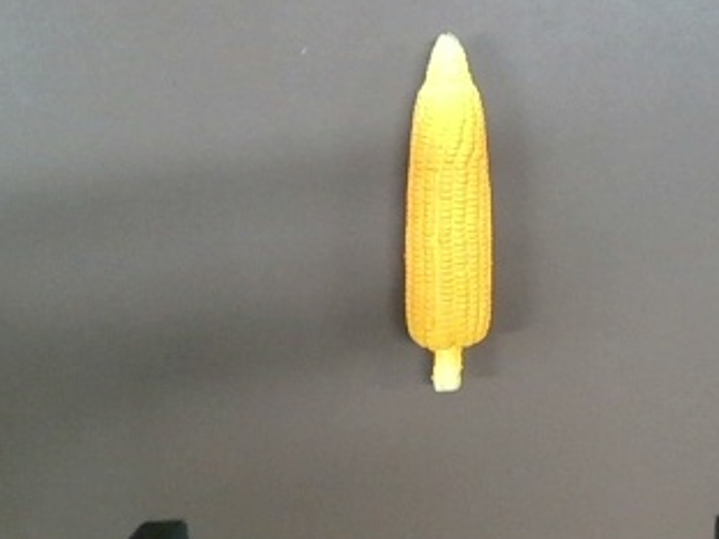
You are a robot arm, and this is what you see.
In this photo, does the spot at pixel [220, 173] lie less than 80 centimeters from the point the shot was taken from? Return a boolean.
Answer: true
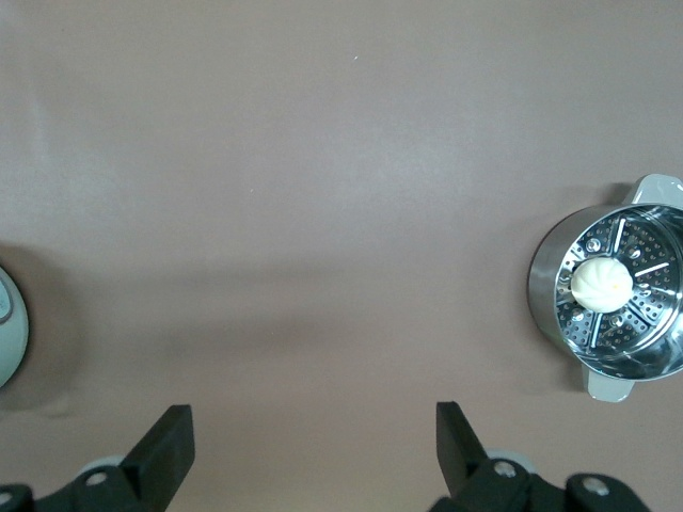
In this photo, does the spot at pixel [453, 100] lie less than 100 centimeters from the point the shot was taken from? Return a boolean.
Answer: true
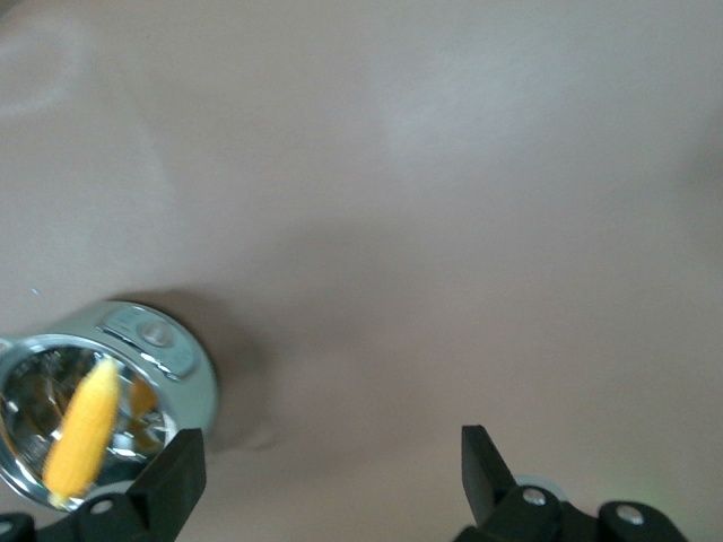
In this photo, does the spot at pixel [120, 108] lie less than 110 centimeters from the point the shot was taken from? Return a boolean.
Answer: true
